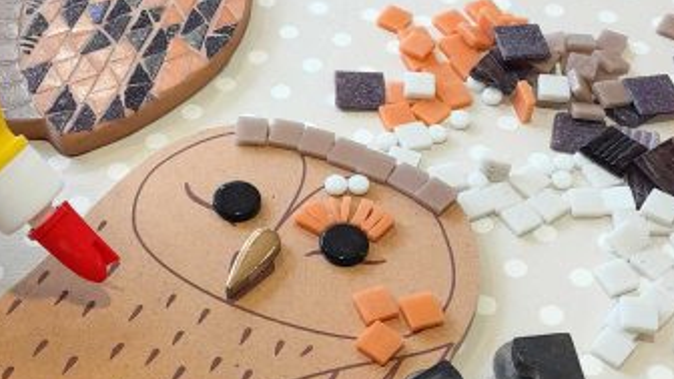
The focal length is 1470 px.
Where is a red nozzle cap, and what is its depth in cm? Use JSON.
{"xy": [75, 243], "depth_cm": 41.1}
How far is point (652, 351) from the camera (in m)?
0.423
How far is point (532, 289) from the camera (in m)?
0.437
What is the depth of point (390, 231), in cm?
43.9
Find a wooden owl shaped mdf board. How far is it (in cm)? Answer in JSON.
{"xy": [117, 375], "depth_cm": 41.0}
